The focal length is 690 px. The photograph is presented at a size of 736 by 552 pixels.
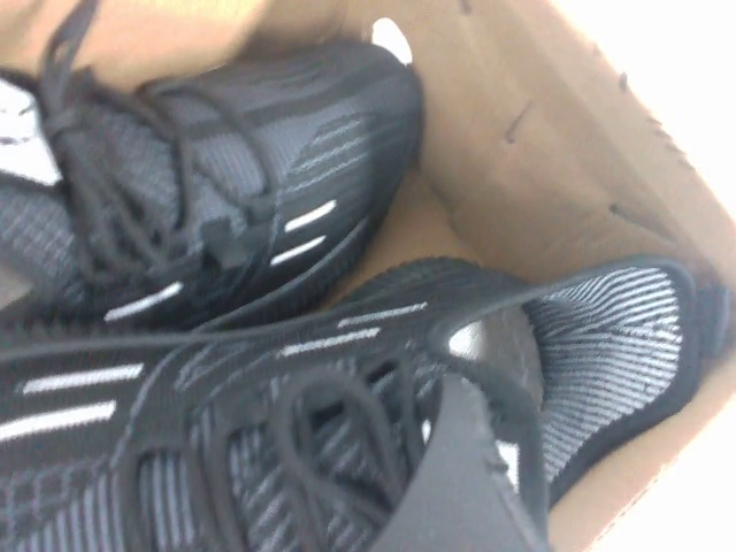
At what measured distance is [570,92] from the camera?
0.22 metres

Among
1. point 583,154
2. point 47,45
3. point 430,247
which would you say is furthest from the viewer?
point 430,247

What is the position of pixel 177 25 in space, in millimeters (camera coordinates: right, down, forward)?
(-66, -93, 251)

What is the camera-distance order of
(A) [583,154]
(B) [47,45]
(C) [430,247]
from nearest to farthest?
(B) [47,45], (A) [583,154], (C) [430,247]

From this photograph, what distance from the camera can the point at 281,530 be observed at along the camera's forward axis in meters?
0.07

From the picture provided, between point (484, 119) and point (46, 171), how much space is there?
157 mm

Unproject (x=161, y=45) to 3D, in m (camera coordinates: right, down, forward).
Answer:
(-0.073, -0.087, 0.254)

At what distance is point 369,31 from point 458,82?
5.7 centimetres

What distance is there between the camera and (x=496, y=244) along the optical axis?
0.29 metres

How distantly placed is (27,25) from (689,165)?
0.647 feet

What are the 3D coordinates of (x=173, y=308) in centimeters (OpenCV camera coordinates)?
(-6.0, 0.8, 22.1)

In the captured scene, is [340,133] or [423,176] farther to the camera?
[423,176]

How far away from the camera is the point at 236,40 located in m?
0.28

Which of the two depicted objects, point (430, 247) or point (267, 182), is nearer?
point (267, 182)

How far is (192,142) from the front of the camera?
0.22m

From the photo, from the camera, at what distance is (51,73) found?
0.603ft

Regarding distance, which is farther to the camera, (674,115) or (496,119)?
(496,119)

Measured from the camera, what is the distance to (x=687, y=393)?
0.21m

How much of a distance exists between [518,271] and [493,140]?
57 millimetres

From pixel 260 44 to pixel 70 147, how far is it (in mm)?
135

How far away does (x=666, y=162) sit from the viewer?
20.3cm

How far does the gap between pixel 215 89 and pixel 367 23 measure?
0.09 metres

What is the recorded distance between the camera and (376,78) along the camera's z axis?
0.892 feet
